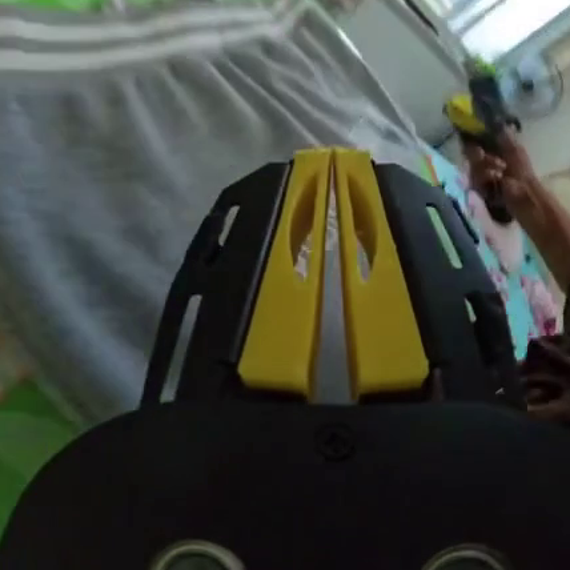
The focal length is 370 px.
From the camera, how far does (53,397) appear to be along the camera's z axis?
18.1cm

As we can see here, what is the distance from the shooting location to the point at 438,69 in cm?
231.9

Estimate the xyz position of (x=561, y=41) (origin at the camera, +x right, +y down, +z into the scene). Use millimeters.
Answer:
(2394, -1875, 2166)

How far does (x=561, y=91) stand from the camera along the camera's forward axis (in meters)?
1.87

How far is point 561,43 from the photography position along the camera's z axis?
2.17 metres

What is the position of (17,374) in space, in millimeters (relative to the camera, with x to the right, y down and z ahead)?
(-136, 56, 173)

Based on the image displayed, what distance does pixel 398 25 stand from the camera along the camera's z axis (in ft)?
6.51

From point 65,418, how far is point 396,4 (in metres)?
2.57

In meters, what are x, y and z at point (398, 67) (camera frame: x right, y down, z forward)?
(0.827, -1.523, 2.297)

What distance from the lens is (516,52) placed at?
2.44 meters

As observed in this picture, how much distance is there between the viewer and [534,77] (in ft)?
6.29

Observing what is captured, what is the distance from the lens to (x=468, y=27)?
7.140ft

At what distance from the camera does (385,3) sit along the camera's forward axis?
1834mm
